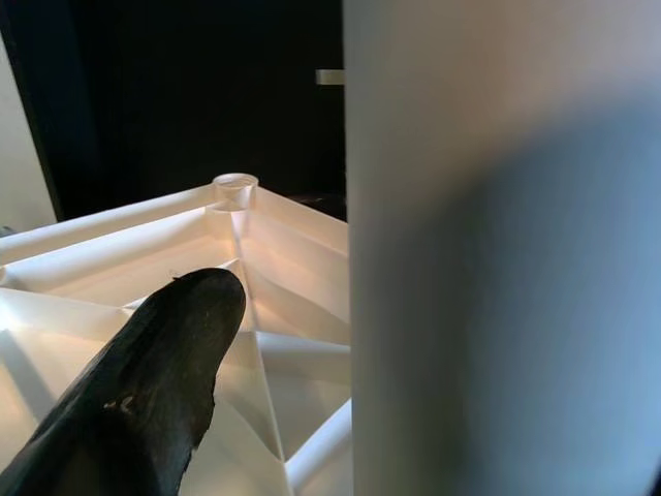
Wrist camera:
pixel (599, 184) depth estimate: 3.8 centimeters
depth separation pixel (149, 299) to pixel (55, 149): 74.4 centimeters
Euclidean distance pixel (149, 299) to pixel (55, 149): 92.7 centimeters
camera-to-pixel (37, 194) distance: 83.5 centimeters
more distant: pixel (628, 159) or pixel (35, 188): pixel (35, 188)
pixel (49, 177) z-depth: 82.3 centimeters
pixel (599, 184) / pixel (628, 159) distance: 0.3 centimeters
